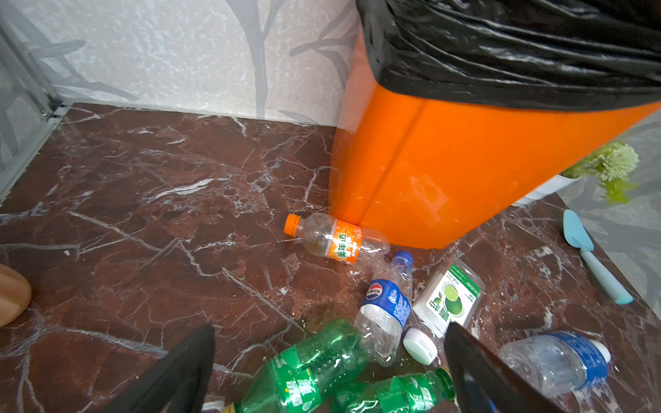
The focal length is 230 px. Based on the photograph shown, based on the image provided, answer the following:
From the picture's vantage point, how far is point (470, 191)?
29.0 cm

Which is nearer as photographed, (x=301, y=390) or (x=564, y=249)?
(x=301, y=390)

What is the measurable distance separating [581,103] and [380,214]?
22.1 centimetres

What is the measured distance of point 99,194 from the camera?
0.348 m

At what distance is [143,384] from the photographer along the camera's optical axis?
2.54 inches

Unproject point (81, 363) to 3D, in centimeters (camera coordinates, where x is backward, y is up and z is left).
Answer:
(-24.5, -15.7, 26.4)

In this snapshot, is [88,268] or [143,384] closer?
[143,384]

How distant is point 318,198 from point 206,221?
0.620 ft

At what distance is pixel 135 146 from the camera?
40.8 centimetres

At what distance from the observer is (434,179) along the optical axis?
276 mm

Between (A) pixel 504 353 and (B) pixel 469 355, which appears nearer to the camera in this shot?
(B) pixel 469 355

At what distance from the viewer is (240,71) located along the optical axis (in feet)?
1.537

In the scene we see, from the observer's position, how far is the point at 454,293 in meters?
0.343

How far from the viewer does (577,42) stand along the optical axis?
14.8 centimetres

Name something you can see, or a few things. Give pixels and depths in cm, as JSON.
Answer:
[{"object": "green bottles", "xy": [307, 368], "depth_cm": 23.7}]

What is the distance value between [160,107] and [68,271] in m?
0.328

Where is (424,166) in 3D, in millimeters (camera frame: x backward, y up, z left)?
(-259, 42, -107)

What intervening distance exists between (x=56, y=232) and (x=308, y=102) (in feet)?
1.545
